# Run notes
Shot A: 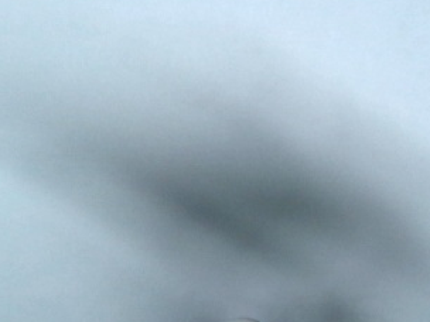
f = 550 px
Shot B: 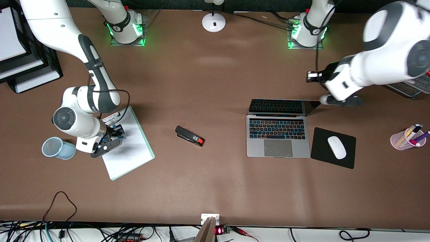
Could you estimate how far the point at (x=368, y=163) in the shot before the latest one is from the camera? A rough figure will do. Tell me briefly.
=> Roughly 18 cm.
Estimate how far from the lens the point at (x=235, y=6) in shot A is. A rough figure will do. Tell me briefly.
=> It's about 18 cm away.
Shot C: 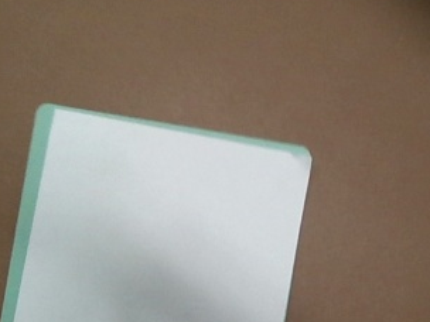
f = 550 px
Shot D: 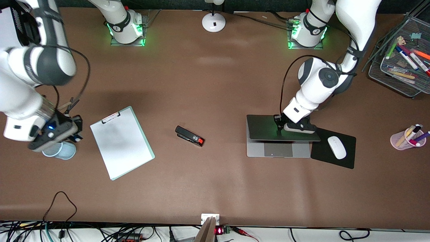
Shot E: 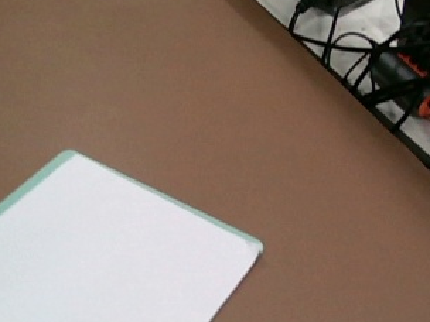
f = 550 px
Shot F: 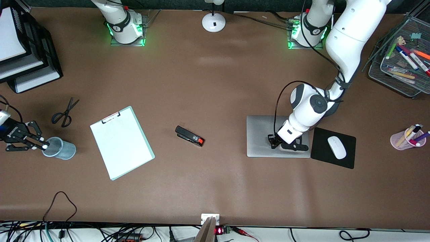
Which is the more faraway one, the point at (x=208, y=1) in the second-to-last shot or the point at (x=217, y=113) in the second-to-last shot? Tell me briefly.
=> the point at (x=208, y=1) in the second-to-last shot
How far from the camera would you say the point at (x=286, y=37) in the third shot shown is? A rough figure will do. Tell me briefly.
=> Roughly 45 cm.
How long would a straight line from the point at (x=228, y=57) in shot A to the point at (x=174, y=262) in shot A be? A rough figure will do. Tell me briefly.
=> Just about 7 cm.
